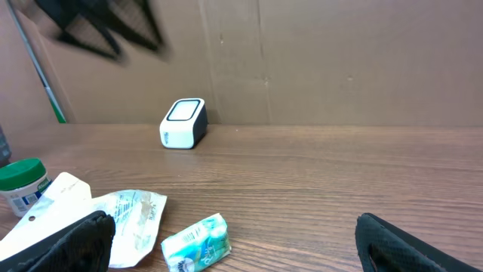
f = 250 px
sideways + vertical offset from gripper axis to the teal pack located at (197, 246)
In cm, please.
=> left by 4.7 centimetres / down by 15.2 centimetres
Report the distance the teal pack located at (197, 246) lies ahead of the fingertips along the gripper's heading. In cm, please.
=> 12.1 centimetres
